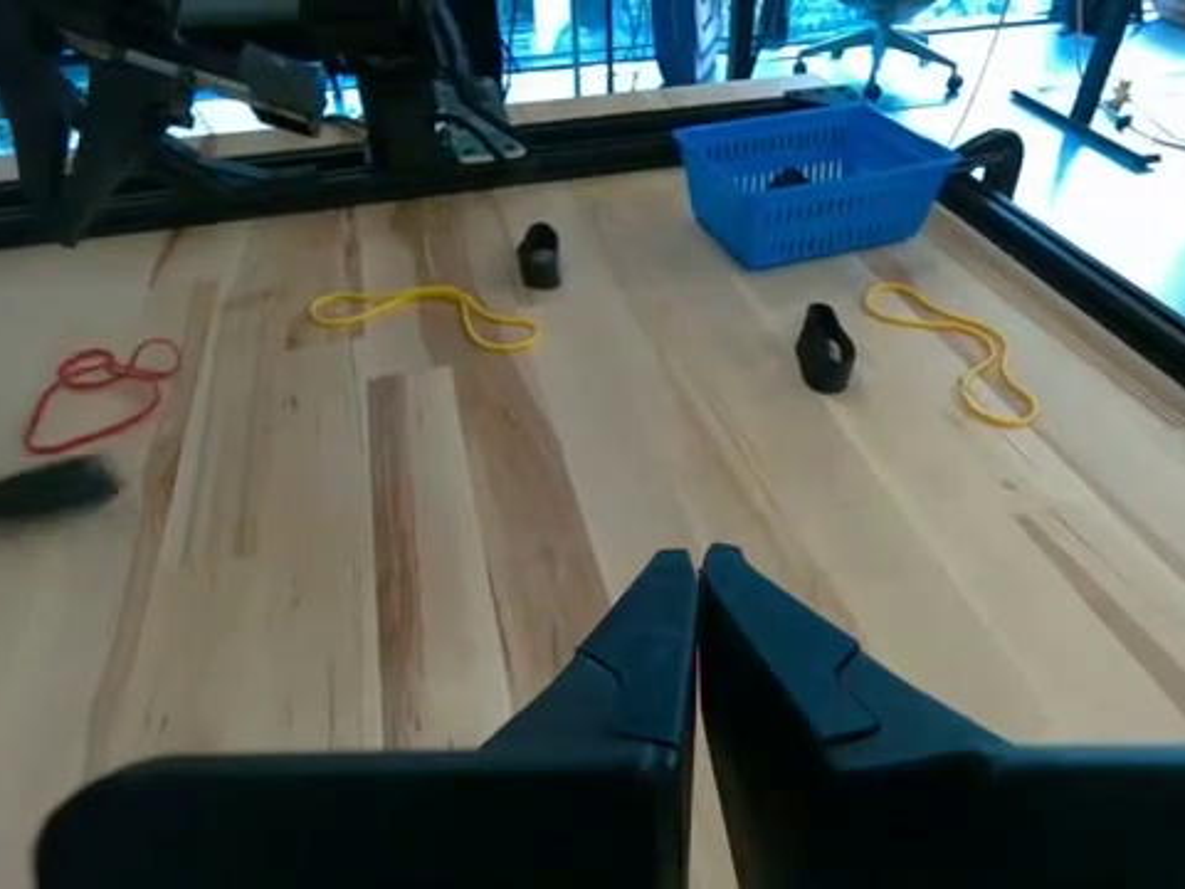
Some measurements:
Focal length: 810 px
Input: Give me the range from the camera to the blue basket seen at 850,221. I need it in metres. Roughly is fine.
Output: Maybe 0.50 metres.
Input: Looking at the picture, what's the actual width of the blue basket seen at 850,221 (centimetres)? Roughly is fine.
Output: Best guess: 17 centimetres.
